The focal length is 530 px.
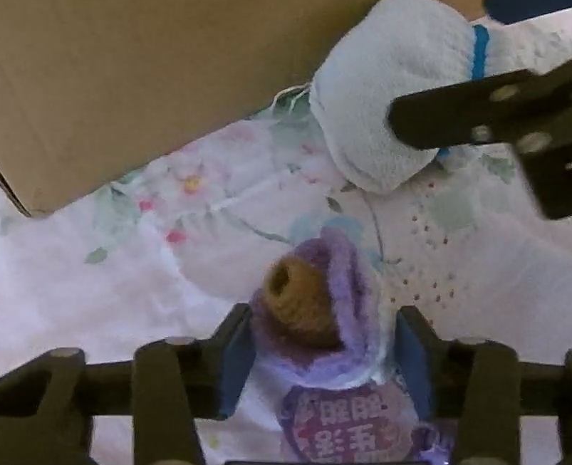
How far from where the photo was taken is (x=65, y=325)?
16.9 cm

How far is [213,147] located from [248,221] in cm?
3.8

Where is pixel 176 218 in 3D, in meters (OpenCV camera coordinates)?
(-0.040, -0.005, 0.192)

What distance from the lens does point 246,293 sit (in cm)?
17.7

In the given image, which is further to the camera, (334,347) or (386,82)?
(386,82)

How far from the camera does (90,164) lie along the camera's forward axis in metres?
0.18

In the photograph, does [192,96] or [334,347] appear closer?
[334,347]

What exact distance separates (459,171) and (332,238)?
8.4 centimetres

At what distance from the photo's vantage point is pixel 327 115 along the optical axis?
18.9cm

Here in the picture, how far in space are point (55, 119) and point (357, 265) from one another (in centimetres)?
10.5

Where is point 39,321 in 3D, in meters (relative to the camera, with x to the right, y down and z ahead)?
(-0.086, 0.032, 0.170)

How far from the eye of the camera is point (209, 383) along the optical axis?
0.10m

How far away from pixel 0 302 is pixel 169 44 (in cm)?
10.9

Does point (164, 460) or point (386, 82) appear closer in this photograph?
point (164, 460)

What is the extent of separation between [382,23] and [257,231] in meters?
0.09

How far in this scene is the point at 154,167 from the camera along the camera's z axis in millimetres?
203

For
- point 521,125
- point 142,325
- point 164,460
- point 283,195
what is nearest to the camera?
point 164,460

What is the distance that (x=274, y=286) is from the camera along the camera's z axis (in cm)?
14.5

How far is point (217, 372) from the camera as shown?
0.11 m

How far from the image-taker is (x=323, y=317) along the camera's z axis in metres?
0.13

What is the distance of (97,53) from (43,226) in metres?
0.08

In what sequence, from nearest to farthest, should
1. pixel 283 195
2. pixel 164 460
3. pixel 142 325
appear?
pixel 164 460 → pixel 142 325 → pixel 283 195

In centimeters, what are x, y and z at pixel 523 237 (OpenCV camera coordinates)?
(8.9, 0.3, 18.7)
